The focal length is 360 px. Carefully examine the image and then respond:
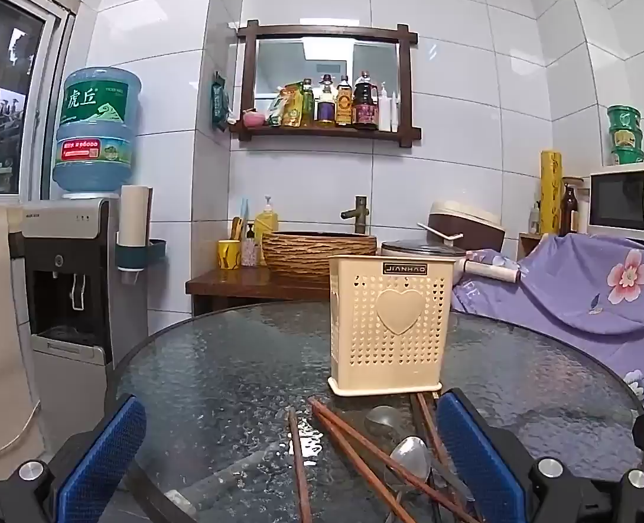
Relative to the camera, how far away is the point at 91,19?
972mm

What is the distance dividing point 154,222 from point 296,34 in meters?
1.009

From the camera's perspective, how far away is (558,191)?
125.2 cm

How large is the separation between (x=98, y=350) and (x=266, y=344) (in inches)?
23.75

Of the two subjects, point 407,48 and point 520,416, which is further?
point 407,48

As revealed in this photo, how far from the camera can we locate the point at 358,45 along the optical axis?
139.7 centimetres

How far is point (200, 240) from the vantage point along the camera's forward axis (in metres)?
1.177

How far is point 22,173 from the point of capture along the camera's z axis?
0.834 metres

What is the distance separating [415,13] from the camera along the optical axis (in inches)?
53.66

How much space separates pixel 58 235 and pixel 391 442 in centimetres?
96.6

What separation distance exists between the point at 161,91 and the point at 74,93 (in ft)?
1.026

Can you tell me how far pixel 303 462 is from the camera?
27.2 cm

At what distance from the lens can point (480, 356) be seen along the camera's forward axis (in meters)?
0.542

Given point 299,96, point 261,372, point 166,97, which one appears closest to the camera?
point 261,372

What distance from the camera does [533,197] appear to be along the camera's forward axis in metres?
1.452

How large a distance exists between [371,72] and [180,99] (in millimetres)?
824

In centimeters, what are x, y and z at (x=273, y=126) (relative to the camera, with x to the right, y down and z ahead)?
(-18.4, -53.7, 135.6)

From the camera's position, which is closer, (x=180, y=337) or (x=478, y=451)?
(x=478, y=451)

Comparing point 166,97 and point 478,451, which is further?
point 166,97

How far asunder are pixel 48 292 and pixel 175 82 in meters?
0.787

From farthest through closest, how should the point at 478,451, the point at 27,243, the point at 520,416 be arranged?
the point at 27,243 → the point at 520,416 → the point at 478,451

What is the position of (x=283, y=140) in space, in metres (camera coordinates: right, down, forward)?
(-0.155, -0.506, 1.454)

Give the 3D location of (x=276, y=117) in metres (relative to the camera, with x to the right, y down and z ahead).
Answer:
(-0.170, -0.572, 1.352)
